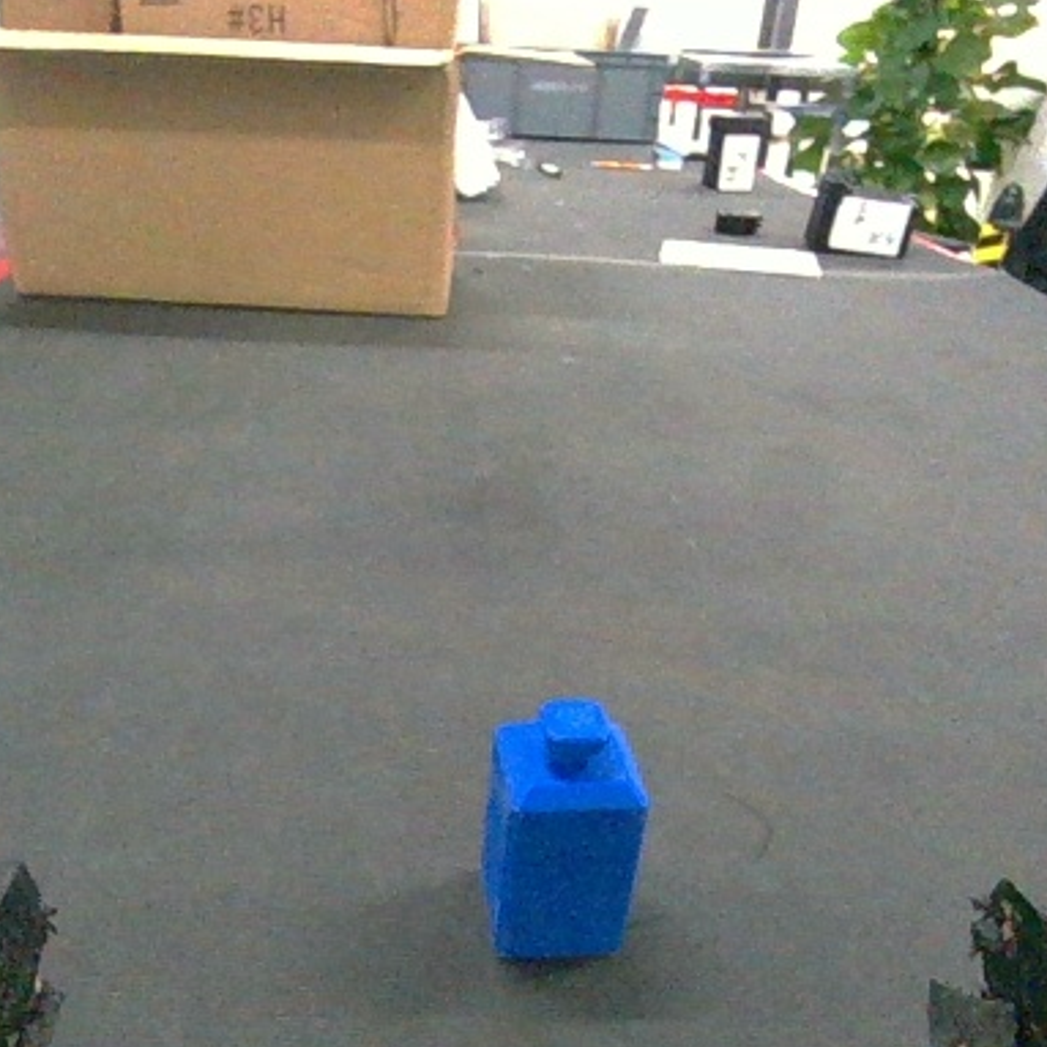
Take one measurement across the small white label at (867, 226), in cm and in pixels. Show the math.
True size ≈ 10.3 cm
Edge pixels: (833, 222), (907, 231)
Apparent size = √((907 - 833)² + (231 - 222)²) = 75 px
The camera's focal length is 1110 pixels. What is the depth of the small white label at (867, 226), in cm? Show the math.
Distance from the camera = focal length · true size / apparent size = 1110 · 10.3 / 75 = 152.4 cm
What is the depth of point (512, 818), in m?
0.35
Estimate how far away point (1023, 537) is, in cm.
73.6
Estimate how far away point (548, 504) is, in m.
0.74
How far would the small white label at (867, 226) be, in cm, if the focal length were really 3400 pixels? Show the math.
Distance from the camera = focal length · true size / apparent size = 3400 · 10.3 / 75 = 466.9 cm
